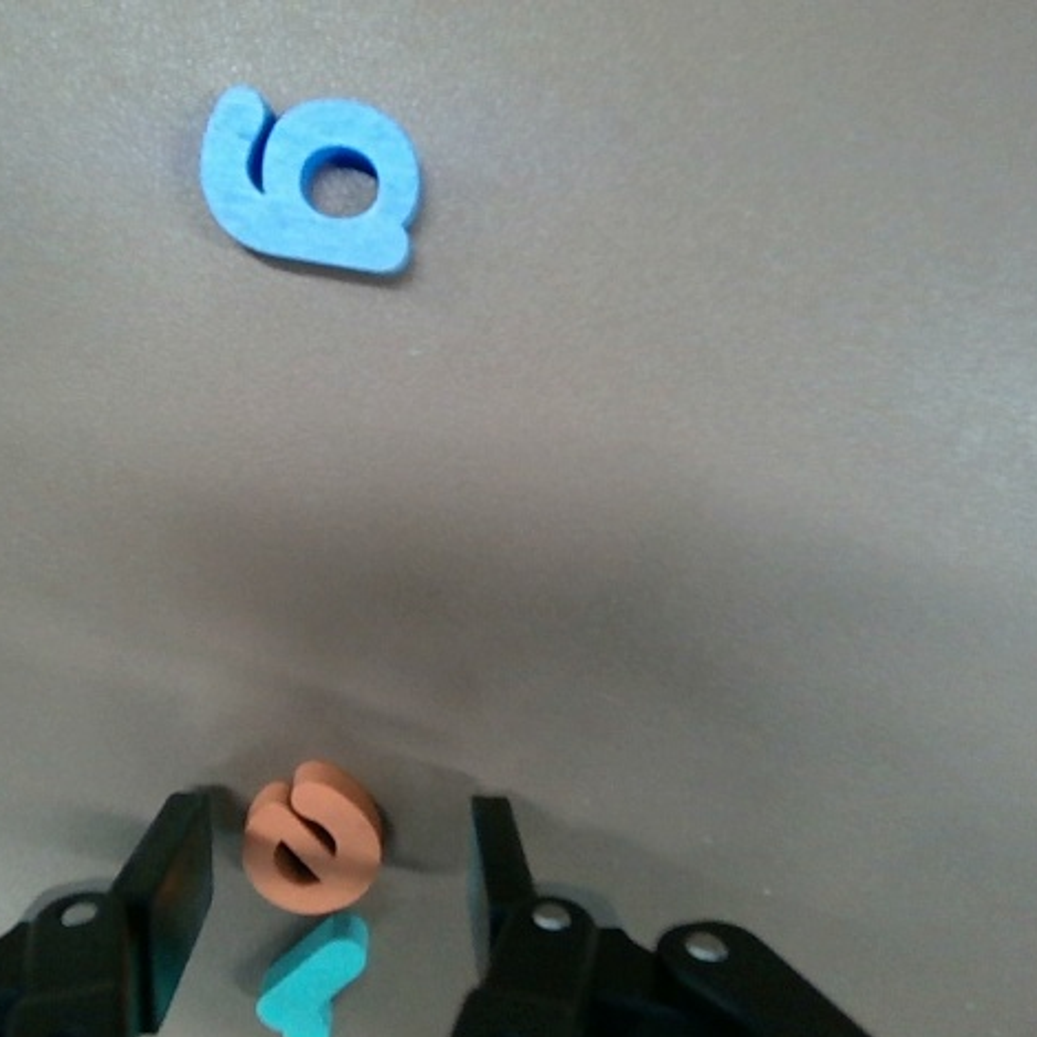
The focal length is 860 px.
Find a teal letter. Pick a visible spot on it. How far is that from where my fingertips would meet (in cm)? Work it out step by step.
Where the fingertips would meet: pixel (344, 843), depth ≈ 16.4 cm
Teal letter: pixel (316, 985), depth ≈ 16.1 cm
Forward = object depth - fingertip depth = 16.1 - 16.4 = -0.3 cm
Right of the fingertips ≈ -0.5 cm
Down from the fingertips ≈ 2.6 cm
Straight-line distance = sqrt(forward^2 + right^2 + down^2) = sqrt((-0.3)^2 + (-0.5)^2 + 2.6^2) = 2.7 cm
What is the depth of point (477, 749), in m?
0.16
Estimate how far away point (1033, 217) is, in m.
0.14
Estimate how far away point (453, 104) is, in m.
0.13
